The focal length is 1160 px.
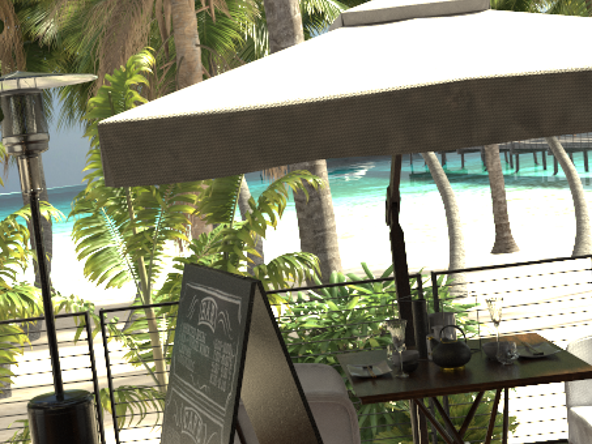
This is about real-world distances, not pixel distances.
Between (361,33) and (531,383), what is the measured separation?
149 cm

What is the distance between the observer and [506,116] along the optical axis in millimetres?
3750

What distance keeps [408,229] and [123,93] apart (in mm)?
38777

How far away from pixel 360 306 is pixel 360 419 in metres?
1.89

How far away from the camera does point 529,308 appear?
23.8m

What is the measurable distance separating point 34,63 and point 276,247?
62.3ft

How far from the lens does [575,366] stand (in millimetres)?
4583

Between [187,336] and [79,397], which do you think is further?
[79,397]

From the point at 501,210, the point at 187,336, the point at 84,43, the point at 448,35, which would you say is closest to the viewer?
the point at 187,336

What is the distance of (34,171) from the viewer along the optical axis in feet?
16.8

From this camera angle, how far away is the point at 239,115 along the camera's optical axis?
370 centimetres

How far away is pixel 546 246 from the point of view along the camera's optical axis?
1492 inches

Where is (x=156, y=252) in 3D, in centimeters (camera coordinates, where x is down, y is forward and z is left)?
(33, 1243, 151)

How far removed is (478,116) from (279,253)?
41631 millimetres

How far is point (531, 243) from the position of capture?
39246 millimetres

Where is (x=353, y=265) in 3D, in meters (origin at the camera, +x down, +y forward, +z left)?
(1.45, 38.30, -1.88)

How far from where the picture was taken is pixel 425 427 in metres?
5.74

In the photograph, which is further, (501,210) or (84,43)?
(501,210)

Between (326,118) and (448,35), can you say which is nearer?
(326,118)

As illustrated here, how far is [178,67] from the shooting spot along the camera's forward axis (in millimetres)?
19141

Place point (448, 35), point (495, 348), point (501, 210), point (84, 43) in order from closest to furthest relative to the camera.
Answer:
1. point (448, 35)
2. point (495, 348)
3. point (84, 43)
4. point (501, 210)

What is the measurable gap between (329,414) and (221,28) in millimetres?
21566

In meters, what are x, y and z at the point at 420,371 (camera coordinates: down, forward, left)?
(0.62, 4.79, -0.51)
